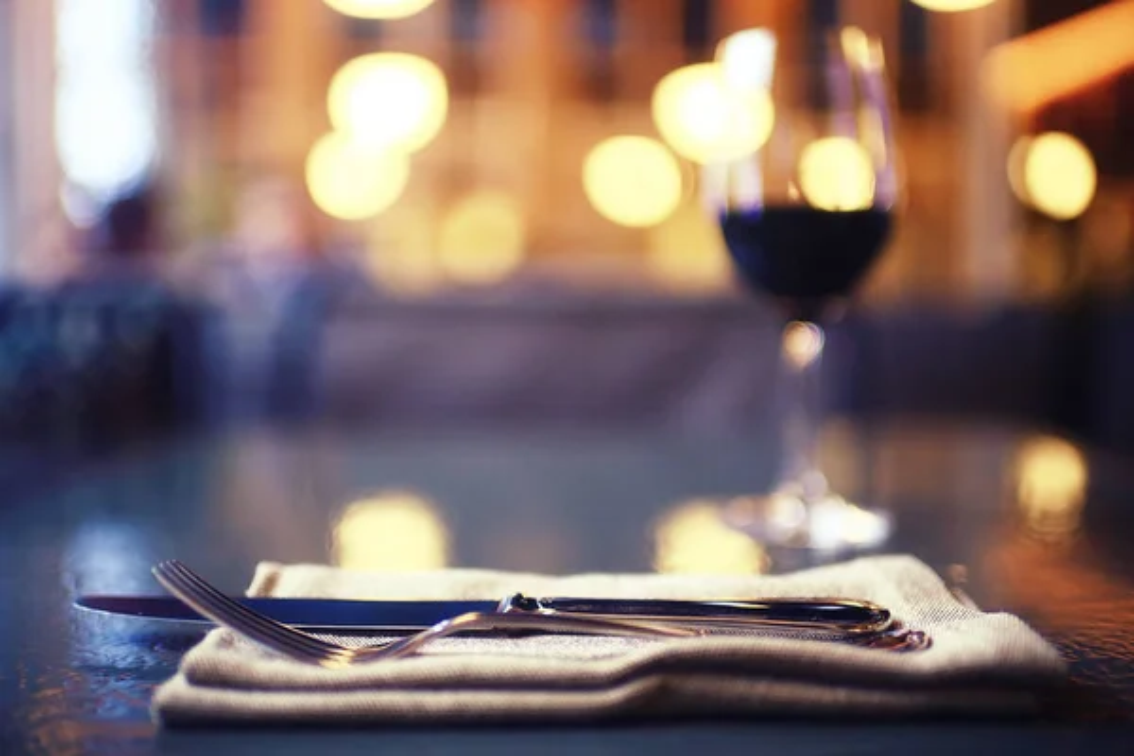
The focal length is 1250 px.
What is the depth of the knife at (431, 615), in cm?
30.4
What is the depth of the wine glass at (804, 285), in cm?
58.0
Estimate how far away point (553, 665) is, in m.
0.264
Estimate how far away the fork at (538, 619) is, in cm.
27.5
